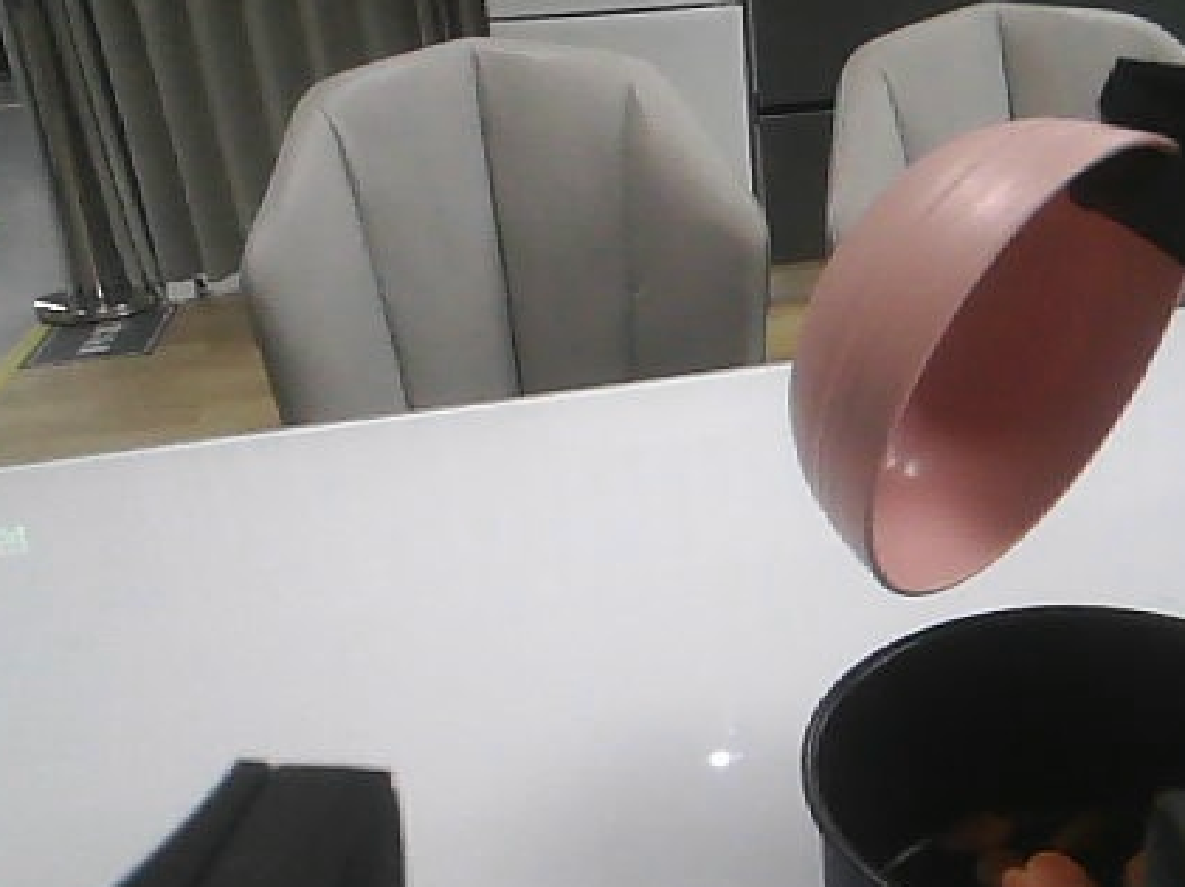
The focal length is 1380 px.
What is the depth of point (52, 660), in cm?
65.8
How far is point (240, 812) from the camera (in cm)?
9.2
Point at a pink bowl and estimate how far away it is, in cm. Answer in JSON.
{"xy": [972, 356], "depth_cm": 41.2}
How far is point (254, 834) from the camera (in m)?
0.090
